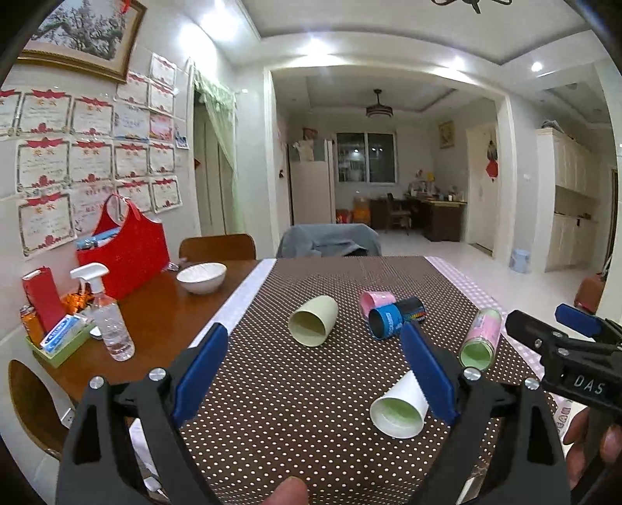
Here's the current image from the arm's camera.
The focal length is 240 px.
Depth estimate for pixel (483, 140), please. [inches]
114.4 in
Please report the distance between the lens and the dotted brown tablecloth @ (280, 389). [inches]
13.4 in
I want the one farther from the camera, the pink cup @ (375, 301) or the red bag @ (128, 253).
the red bag
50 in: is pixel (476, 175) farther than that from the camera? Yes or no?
yes
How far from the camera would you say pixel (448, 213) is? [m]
3.686 m
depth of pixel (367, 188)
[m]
5.093 m
